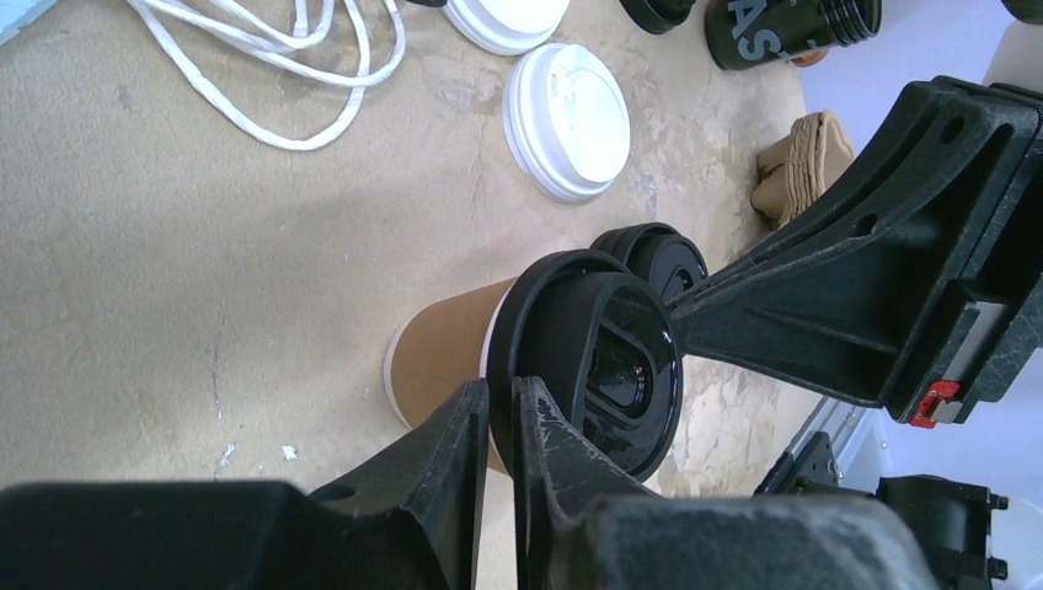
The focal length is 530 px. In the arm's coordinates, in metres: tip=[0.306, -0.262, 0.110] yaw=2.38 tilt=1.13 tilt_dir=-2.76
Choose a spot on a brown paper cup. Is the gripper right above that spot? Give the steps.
Brown paper cup: at (439, 344)
Going straight down, the gripper lands at: (353, 383)
Gap right in the image ≈ 0.010 m
Gap up in the image ≈ 0.015 m
Image right, in the arm's axes = (cos(yaw), sin(yaw)) = (cos(2.38), sin(2.38)) = (-0.724, 0.690)
Image up, in the arm's axes = (-sin(yaw), cos(yaw)) = (-0.690, -0.724)
Move = gap right × image right + gap up × image up = 0.010 × (-0.724, 0.690) + 0.015 × (-0.690, -0.724) = (-0.018, -0.004) m
Goal = tip + move = (0.306, -0.262) + (-0.018, -0.004) = (0.288, -0.266) m
Distance to move = √((-0.018)² + (-0.004)²) = 0.018 m
Lined up (within 0.02 m)? 0.018 < 0.02, so yes
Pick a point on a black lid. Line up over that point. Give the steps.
Black lid: at (581, 331)
Going straight down, the gripper lands at: (353, 383)
Gap right in the image ≈ 0.017 m
Gap up in the image ≈ 0.017 m
Image right, in the arm's axes = (cos(yaw), sin(yaw)) = (cos(2.38), sin(2.38)) = (-0.724, 0.690)
Image up, in the arm's axes = (-sin(yaw), cos(yaw)) = (-0.690, -0.724)
Move = gap right × image right + gap up × image up = 0.017 × (-0.724, 0.690) + 0.017 × (-0.690, -0.724) = (-0.024, -0.001) m
Goal = tip + move = (0.306, -0.262) + (-0.024, -0.001) = (0.282, -0.263) m
Distance to move = √((-0.024)² + (-0.001)²) = 0.024 m
Lined up before the move (within 0.02 m)? 0.024 ≥ 0.02, so no
